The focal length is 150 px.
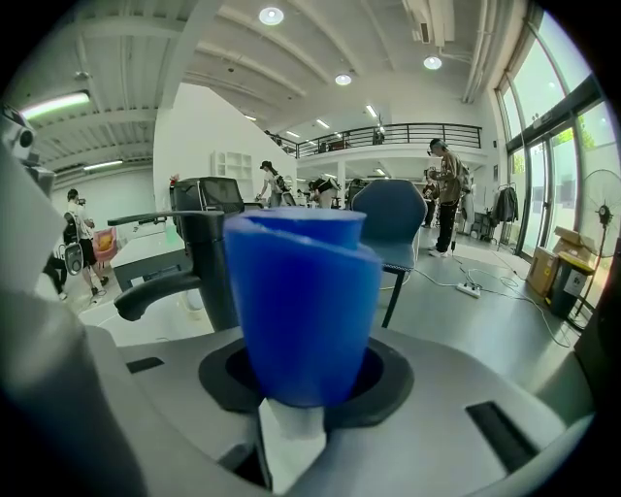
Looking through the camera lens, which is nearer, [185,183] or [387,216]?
[387,216]

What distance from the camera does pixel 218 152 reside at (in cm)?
273.0

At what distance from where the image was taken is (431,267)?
139.2cm

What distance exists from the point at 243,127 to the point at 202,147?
1452mm

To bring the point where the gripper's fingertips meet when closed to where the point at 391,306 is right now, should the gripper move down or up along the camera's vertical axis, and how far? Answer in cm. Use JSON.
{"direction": "down", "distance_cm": 23.4}

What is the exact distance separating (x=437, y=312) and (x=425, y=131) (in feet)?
19.765

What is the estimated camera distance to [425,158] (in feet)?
12.380

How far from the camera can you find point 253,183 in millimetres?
3737

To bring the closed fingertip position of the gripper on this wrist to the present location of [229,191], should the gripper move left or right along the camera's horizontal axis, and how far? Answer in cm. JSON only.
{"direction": "left", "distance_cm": 96.2}

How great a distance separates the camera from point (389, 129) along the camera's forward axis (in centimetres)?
422.0

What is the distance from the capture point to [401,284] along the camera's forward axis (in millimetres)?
550

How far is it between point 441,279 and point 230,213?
2.402 metres

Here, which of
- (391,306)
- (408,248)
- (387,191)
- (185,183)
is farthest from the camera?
(185,183)

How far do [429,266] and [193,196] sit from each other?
318.3cm

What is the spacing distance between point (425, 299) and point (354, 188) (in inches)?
101.77

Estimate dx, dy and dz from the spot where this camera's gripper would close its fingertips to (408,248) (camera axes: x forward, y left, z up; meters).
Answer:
(0.630, -0.579, 0.043)

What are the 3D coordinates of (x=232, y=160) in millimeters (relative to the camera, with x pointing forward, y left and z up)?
(3033, 1849, 2085)

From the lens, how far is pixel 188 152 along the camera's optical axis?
2.075 meters

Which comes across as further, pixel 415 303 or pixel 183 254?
pixel 415 303

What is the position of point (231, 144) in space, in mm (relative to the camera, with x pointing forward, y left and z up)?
(3020, 1953, 2595)

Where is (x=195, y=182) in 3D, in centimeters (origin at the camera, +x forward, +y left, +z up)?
(165.8, 158.5, 90.3)

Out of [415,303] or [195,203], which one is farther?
[195,203]

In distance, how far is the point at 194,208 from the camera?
5.748 feet

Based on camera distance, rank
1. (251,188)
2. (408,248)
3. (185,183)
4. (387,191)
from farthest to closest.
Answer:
(251,188), (185,183), (387,191), (408,248)

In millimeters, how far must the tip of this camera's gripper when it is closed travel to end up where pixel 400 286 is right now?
611

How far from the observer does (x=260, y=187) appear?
3.990 meters

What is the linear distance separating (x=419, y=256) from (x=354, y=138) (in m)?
5.787
